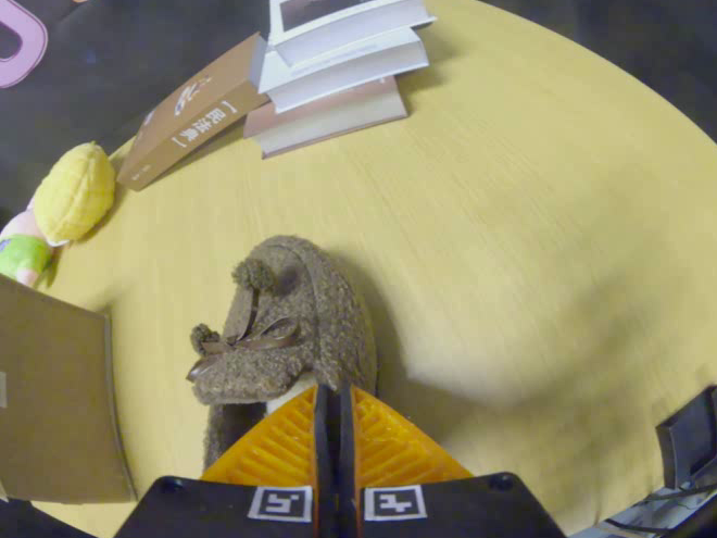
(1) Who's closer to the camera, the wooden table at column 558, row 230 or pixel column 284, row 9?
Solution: the wooden table at column 558, row 230
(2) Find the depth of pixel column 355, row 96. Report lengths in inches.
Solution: 12.3 in
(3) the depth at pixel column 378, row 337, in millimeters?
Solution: 261 mm
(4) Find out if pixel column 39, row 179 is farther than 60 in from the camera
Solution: no
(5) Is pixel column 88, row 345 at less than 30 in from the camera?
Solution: yes
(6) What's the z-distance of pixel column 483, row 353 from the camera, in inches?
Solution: 9.1 in
